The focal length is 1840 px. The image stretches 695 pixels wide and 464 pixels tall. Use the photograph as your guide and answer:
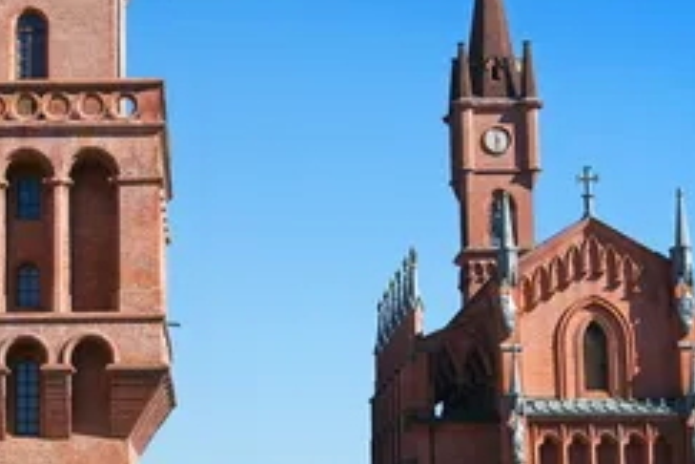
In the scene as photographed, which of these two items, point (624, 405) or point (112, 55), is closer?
point (112, 55)

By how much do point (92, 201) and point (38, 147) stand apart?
6.75 ft

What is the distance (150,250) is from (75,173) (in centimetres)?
293

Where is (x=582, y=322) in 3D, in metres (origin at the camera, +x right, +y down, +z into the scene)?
(9.54, 3.69, 76.71)

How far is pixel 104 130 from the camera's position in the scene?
145 feet

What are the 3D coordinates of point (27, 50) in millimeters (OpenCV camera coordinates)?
(-8196, -4666, 46543)

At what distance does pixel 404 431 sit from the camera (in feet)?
256

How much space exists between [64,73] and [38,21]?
5.59ft

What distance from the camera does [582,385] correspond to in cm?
7622

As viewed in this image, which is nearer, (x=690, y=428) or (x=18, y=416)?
(x=18, y=416)

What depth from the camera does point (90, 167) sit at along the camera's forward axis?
44915mm

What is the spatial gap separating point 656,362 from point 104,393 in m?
37.9

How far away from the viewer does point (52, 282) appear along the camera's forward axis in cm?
4386

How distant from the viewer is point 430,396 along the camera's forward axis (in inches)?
3135

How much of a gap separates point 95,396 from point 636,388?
122ft

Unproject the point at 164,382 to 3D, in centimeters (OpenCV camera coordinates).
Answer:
(-436, 359, 4369)

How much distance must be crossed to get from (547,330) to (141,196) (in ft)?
116

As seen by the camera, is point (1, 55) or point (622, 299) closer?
point (1, 55)

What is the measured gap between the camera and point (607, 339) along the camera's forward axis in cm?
7683

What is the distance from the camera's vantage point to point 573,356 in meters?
76.3

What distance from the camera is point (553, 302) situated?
251 feet
